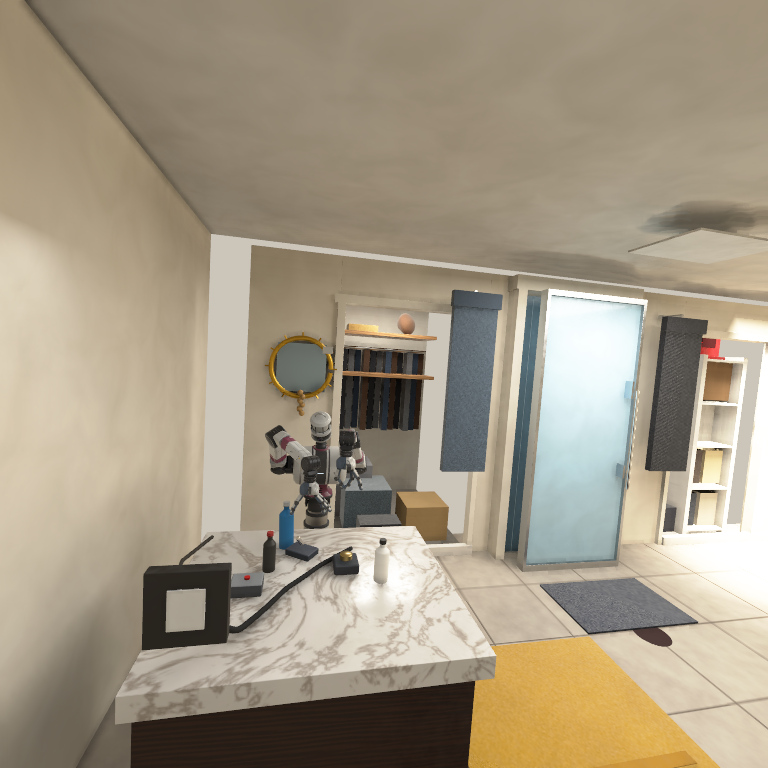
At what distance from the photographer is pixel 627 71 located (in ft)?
4.130

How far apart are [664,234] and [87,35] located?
3.311 metres

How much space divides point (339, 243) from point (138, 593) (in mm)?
2951

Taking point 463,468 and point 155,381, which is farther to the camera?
point 463,468

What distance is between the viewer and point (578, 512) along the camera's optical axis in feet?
11.524

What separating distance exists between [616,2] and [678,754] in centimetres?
305.7

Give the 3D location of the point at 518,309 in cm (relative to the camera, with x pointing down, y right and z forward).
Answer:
(-67.8, 122.4, 343.2)

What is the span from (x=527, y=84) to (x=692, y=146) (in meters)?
0.885

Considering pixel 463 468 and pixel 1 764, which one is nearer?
pixel 1 764

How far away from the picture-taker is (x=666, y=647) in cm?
257.7

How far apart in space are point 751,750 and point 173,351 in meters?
3.932

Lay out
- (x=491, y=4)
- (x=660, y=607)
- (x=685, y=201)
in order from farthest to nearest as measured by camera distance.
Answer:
1. (x=660, y=607)
2. (x=685, y=201)
3. (x=491, y=4)

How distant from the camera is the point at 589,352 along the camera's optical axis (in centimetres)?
339.9

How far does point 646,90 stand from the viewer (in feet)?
4.388

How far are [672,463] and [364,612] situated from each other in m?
3.794

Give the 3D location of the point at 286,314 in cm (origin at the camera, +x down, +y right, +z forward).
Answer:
(-58.8, -82.5, 319.0)

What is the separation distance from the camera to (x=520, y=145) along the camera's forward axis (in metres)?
1.719

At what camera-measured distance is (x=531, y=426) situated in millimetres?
3382

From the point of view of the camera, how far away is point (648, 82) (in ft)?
4.266

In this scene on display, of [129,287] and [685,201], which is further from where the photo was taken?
[685,201]

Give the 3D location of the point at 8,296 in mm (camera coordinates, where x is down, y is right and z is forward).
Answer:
(-263, -1128, 1133)

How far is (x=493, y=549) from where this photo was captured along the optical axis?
3.634 m

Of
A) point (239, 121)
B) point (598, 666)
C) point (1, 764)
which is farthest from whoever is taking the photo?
point (598, 666)
